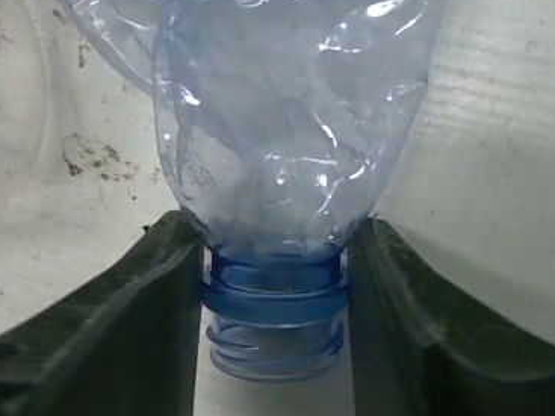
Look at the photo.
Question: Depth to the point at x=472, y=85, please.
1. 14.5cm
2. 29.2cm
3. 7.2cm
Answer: 1

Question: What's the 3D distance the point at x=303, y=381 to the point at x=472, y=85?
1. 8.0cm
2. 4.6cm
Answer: 1

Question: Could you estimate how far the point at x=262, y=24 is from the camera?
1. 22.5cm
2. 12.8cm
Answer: 2

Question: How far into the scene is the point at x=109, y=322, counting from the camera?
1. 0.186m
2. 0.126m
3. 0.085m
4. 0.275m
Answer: 3

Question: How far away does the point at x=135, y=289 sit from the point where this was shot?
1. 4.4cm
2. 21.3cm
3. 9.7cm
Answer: 3

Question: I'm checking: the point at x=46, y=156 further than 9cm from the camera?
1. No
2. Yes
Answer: 2

